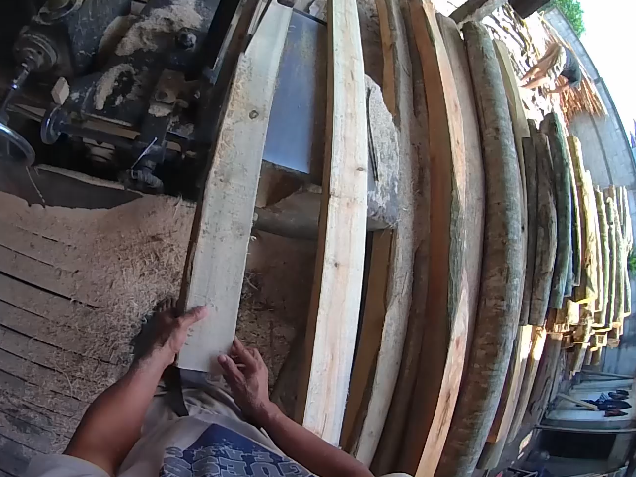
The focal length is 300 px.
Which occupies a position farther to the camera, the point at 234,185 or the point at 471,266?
the point at 471,266

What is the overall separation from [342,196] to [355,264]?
6.86 inches

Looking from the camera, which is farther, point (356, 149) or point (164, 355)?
point (356, 149)

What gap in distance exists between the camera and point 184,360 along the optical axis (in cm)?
51.1

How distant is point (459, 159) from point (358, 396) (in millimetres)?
1017

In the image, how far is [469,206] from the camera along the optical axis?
4.283 feet

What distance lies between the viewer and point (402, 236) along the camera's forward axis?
112.4 cm

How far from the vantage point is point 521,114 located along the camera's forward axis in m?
1.53

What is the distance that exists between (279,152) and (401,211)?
59.3cm

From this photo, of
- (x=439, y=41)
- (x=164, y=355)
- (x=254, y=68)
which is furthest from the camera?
(x=439, y=41)

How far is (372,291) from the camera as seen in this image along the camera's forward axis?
1.10 meters

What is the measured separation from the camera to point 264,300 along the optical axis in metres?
1.46

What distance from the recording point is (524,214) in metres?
1.37

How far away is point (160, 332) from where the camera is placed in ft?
1.59

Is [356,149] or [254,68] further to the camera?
[356,149]

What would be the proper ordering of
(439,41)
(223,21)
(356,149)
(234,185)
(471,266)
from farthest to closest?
(439,41) > (471,266) > (356,149) > (234,185) > (223,21)

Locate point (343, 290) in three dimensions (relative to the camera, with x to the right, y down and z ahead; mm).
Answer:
(64, 126, 733)

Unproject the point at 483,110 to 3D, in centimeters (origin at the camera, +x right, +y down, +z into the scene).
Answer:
(95.1, -67.7, 140.1)

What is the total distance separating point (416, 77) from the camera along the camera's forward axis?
1.41 metres

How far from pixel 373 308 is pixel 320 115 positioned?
26.79 inches

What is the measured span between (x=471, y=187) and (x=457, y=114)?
1.142ft

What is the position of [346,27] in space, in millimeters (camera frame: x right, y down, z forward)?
(136, -761, 914)

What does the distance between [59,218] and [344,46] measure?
1.34m
